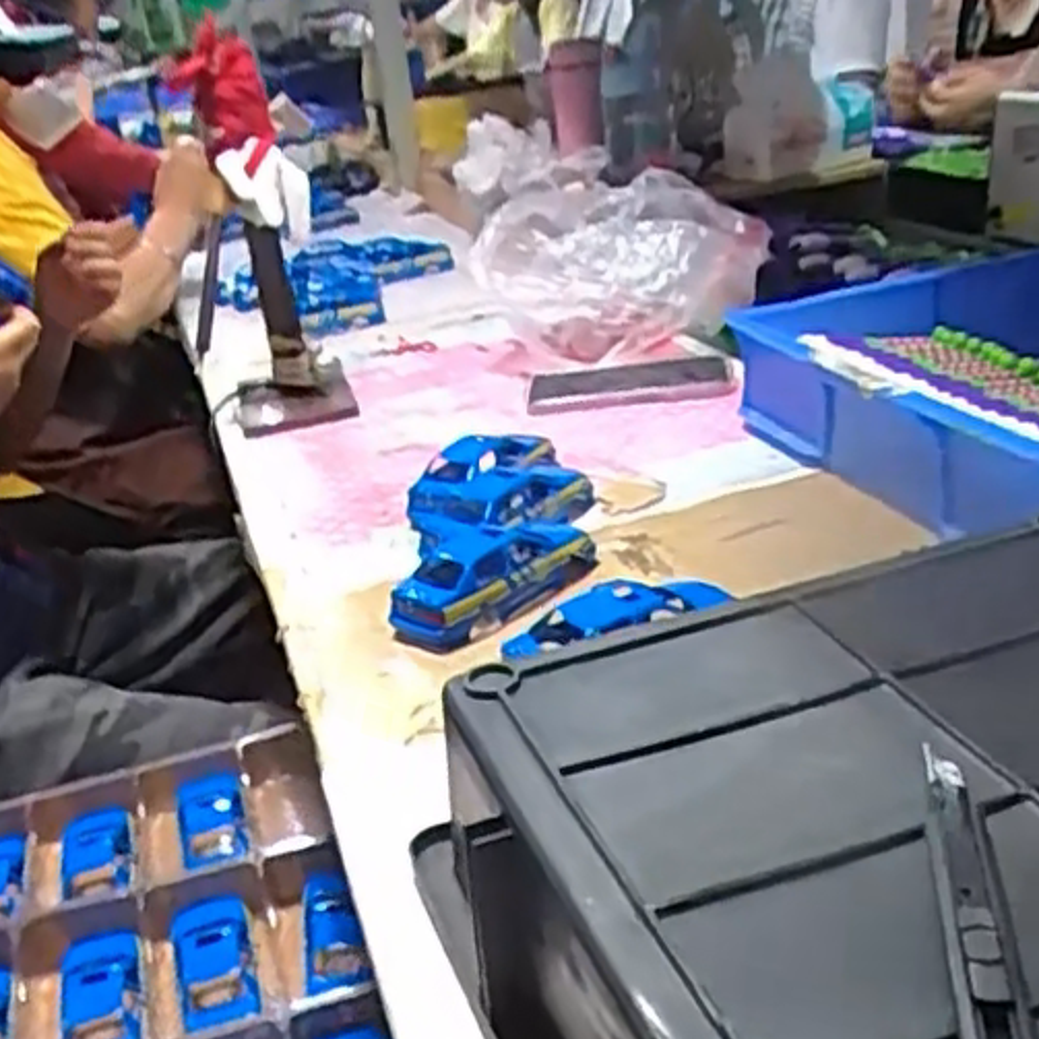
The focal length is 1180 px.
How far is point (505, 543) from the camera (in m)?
0.716
